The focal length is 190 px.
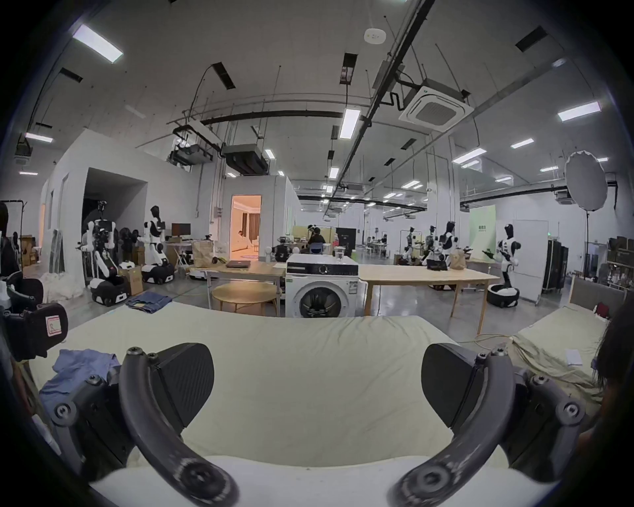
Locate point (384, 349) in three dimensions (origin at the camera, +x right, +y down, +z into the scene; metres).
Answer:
(0.303, 0.430, 0.739)

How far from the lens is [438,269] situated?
6.266 feet

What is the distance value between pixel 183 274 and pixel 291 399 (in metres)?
4.522

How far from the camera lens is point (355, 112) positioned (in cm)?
280.0

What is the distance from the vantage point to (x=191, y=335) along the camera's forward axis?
2.321ft

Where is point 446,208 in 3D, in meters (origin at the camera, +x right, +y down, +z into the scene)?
(4.458, -1.553, 5.348)

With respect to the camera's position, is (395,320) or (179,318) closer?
(179,318)

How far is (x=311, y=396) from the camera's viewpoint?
471 millimetres

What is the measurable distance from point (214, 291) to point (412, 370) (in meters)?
1.909

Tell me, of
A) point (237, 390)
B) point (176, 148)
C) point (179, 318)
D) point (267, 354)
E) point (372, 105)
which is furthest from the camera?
point (176, 148)

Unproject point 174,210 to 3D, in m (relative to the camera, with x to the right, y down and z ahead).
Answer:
(-4.229, -1.276, 4.461)

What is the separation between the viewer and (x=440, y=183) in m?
5.326

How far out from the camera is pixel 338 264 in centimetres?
146.8

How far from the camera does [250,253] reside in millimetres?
6568

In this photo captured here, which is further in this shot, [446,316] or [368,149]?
[368,149]

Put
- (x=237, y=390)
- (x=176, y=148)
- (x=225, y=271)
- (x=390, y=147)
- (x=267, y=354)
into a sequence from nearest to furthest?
(x=237, y=390), (x=267, y=354), (x=225, y=271), (x=176, y=148), (x=390, y=147)

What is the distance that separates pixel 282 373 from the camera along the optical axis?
0.575 meters

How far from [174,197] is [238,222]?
2504mm

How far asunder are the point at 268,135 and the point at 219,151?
8.653 feet

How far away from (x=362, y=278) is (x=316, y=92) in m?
4.206

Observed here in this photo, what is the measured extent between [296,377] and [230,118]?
465.3 cm

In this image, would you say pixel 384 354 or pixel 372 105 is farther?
pixel 372 105

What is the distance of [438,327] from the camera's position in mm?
1964
